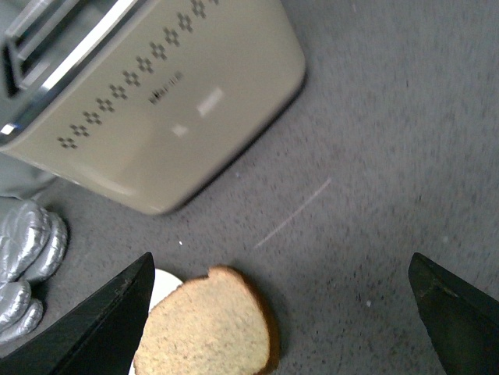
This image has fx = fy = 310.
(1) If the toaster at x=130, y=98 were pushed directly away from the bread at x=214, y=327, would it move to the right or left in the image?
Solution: Left
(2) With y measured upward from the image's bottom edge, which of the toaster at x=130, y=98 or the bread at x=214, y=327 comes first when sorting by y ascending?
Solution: The bread
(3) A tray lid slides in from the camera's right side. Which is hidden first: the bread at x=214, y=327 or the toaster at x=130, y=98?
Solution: The bread
